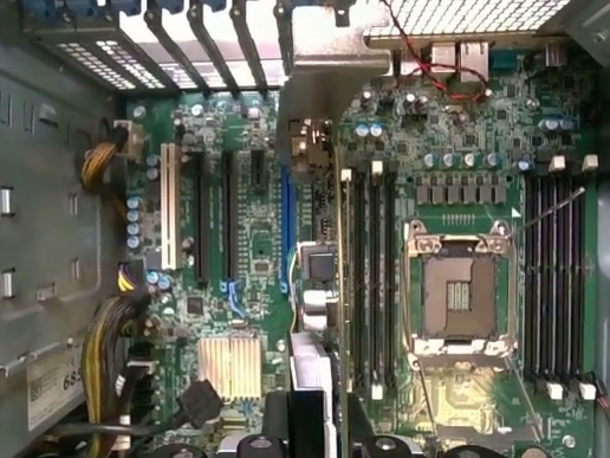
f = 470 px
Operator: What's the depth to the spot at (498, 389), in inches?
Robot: 12.7 inches
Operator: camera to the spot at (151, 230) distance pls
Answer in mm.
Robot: 325 millimeters
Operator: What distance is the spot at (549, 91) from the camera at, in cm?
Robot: 32.2 centimeters
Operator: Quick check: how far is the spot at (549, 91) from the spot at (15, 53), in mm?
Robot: 321 millimeters
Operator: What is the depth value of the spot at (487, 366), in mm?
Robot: 313 millimeters
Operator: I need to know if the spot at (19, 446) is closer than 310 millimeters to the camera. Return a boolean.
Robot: true
